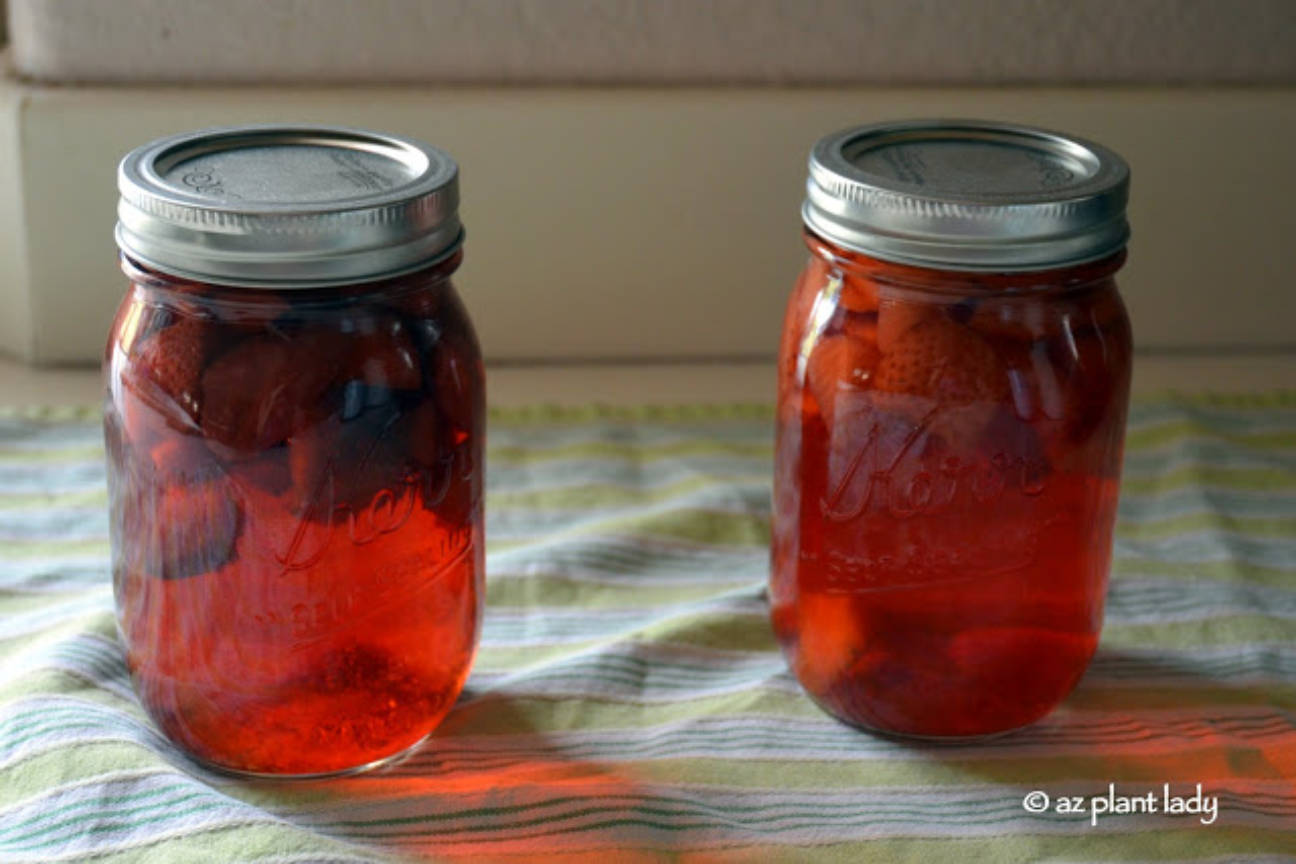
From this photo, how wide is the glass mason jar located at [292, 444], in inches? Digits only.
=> 3.1
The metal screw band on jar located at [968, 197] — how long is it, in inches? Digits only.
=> 2.7
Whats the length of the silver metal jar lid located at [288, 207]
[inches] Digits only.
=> 2.8
